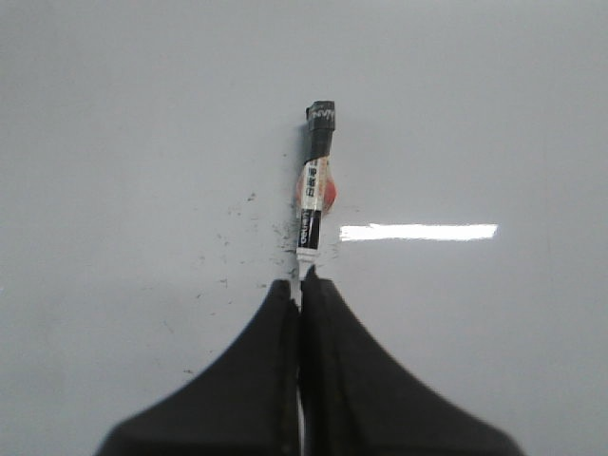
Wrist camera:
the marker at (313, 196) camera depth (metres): 0.324
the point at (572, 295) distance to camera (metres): 0.341
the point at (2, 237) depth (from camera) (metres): 0.353
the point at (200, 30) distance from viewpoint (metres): 0.364
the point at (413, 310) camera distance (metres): 0.342
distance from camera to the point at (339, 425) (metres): 0.067
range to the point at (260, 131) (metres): 0.357
